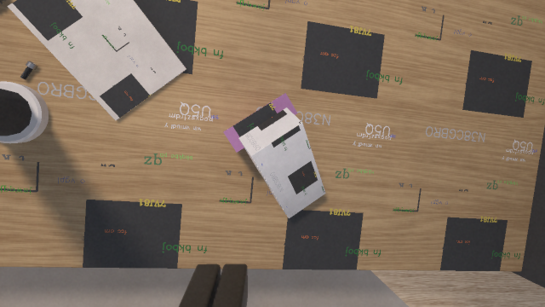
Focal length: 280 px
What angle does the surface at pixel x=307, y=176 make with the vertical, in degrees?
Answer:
approximately 52 degrees
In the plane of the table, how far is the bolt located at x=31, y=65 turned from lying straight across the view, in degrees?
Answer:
approximately 56 degrees
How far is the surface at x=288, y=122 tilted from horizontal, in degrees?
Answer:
approximately 52 degrees
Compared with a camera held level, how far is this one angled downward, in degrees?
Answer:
approximately 79 degrees
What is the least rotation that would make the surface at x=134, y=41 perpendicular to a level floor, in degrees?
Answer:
approximately 79 degrees
